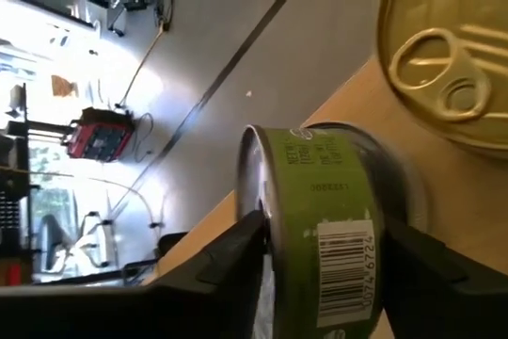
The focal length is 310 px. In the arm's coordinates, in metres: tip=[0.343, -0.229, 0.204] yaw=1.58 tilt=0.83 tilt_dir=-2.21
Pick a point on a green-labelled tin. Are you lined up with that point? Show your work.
Green-labelled tin: pixel (323, 226)
Going straight down, the gripper lands at: (401, 214)
Gap right in the picture ≈ 0.018 m, ignoring height (the point only appears left of the landing spot because of the viewpoint)
Gap up in the picture ≈ 0.001 m
Picture right, in the arm's axes = (cos(yaw), sin(yaw)) = (cos(1.58), sin(1.58)) = (-0.009, 1.000)
Picture up, in the arm's axes = (-sin(yaw), cos(yaw)) = (-1.000, -0.009)
Move = gap right × picture right + gap up × picture up = 0.018 × (-0.009, 1.000) + 0.001 × (-1.000, -0.009) = (-0.001, 0.018) m
Goal = tip + move = (0.343, -0.229) + (-0.001, 0.018) = (0.342, -0.211) m
Length of the move = √((-0.001)² + 0.018²) = 0.018 m
Lined up (within 0.02 m)? 0.018 < 0.02, so yes
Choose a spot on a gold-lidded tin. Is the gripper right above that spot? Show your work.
Gold-lidded tin: pixel (484, 70)
Going straight down, the gripper lands at: (401, 214)
Gap right in the picture ≈ 0.052 m
Gap up in the picture ≈ 0.046 m
Picture right, in the arm's axes = (cos(yaw), sin(yaw)) = (cos(1.58), sin(1.58)) = (-0.009, 1.000)
Picture up, in the arm's axes = (-sin(yaw), cos(yaw)) = (-1.000, -0.009)
Move = gap right × picture right + gap up × picture up = 0.052 × (-0.009, 1.000) + 0.046 × (-1.000, -0.009) = (-0.046, 0.052) m
Goal = tip + move = (0.343, -0.229) + (-0.046, 0.052) = (0.297, -0.177) m
Length of the move = √((-0.046)² + 0.052²) = 0.069 m
Lined up (within 0.02 m)? 0.069 ≥ 0.02, so no
